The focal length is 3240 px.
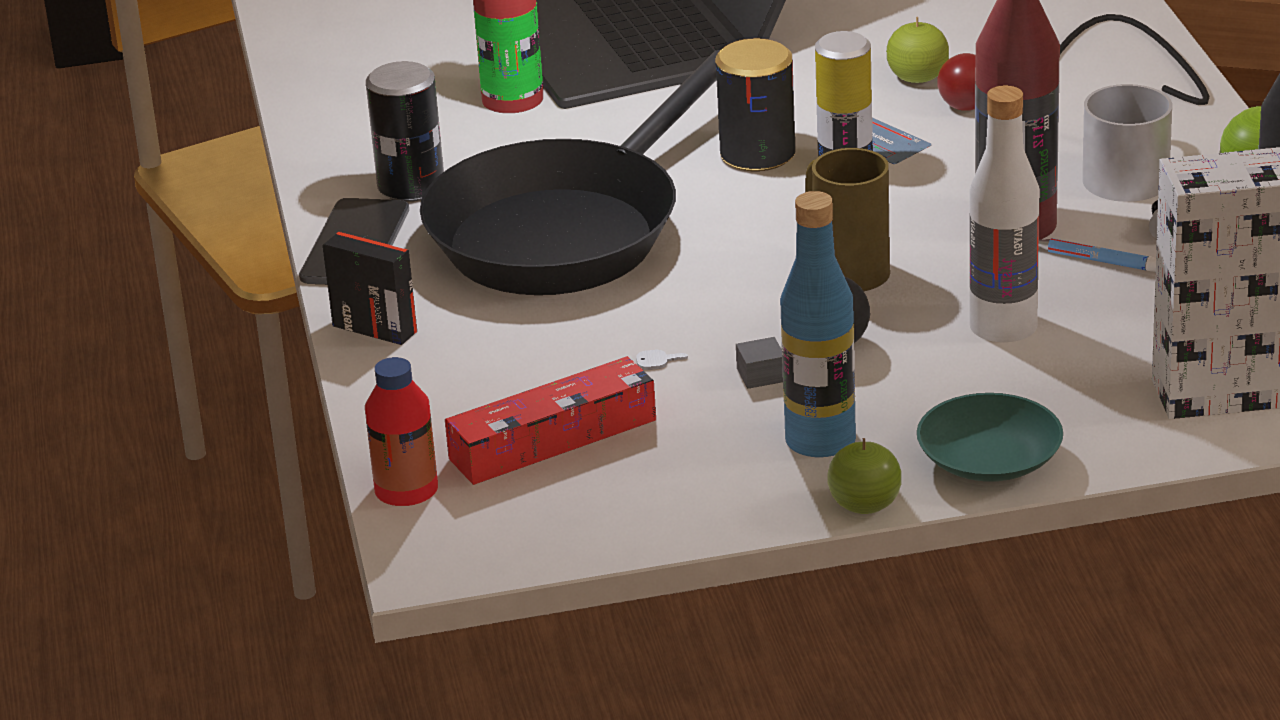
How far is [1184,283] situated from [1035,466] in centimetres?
19.6

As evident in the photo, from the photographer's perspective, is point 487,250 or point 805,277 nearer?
point 805,277

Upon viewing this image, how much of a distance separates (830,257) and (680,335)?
289 millimetres

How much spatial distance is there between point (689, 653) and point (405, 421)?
145.2 centimetres

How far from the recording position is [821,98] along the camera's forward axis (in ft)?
10.115

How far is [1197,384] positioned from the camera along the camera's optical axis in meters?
2.723

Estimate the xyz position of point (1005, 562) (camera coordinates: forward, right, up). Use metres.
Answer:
(4.168, 0.470, -0.260)

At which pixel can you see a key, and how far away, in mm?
(657, 359), 2856 mm

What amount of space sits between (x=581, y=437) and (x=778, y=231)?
0.391 metres

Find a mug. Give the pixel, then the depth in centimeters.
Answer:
[1125,141], 301.8 centimeters

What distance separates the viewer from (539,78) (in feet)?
10.723

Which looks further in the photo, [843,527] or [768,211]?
[768,211]

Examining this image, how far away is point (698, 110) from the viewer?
3.251m

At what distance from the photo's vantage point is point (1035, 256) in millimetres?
2826

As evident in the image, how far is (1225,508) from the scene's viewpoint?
4242mm

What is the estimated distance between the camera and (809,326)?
8.701 feet

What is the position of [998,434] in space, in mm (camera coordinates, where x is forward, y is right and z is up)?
(2728, 302, -63)

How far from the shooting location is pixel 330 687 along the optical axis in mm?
4025

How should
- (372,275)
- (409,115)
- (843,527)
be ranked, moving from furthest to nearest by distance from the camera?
1. (409,115)
2. (372,275)
3. (843,527)
